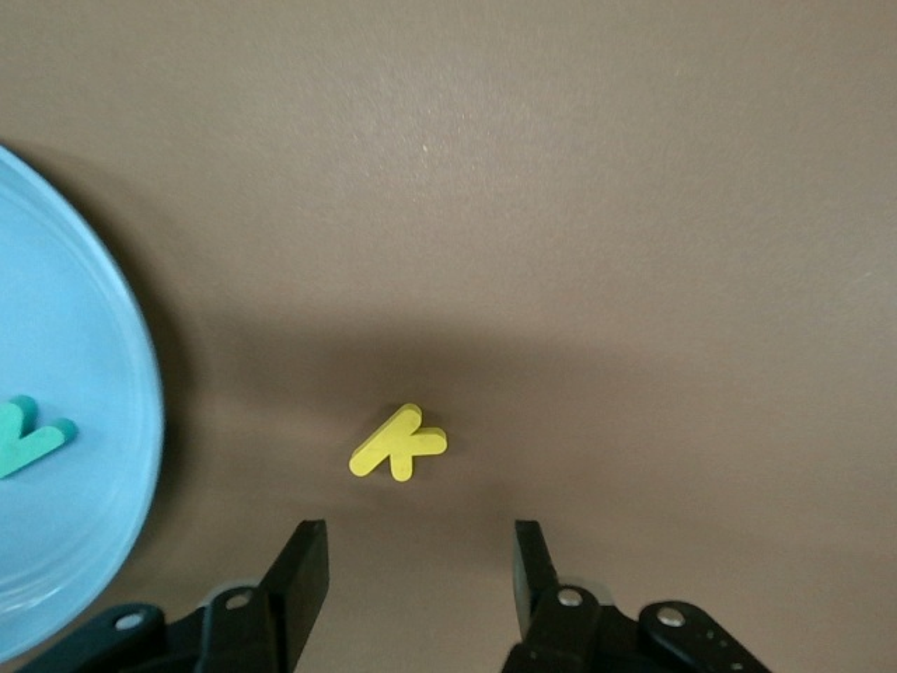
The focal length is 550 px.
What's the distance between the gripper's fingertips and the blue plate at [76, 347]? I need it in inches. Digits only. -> 5.5
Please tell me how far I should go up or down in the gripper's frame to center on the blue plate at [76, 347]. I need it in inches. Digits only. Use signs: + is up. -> 2.3
